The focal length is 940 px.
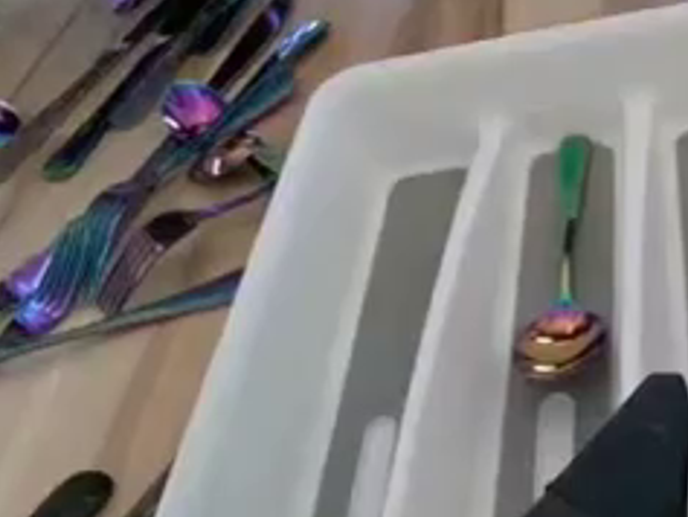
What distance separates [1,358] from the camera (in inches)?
17.40

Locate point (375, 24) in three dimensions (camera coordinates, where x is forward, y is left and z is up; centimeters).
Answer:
(53.9, -1.9, 13.1)

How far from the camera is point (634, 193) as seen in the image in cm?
34.3

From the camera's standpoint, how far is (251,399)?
1.022 feet

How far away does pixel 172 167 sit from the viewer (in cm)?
49.7

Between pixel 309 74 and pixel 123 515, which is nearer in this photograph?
pixel 123 515

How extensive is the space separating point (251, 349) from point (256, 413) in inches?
0.81

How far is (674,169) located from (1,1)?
56.4 centimetres

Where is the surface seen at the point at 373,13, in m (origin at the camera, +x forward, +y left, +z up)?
(0.549, -0.018, 0.140)

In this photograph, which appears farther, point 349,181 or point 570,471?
point 349,181

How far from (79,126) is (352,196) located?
225 mm

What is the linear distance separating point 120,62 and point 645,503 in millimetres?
576

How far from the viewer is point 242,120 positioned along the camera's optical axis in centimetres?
50.4

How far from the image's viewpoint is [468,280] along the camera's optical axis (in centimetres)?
34.2

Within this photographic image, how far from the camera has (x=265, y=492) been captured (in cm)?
30.8

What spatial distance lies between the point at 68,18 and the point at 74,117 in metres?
0.146

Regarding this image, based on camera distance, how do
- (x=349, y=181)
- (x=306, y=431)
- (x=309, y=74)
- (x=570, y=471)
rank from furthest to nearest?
1. (x=309, y=74)
2. (x=349, y=181)
3. (x=306, y=431)
4. (x=570, y=471)

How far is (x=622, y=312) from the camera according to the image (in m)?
0.307

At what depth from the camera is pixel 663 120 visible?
1.214 feet

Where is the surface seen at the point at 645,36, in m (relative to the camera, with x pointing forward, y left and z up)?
(0.352, -0.117, 0.087)

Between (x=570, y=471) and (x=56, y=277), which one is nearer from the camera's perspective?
(x=570, y=471)

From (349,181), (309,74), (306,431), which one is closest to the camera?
(306,431)

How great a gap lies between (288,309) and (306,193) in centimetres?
4.9
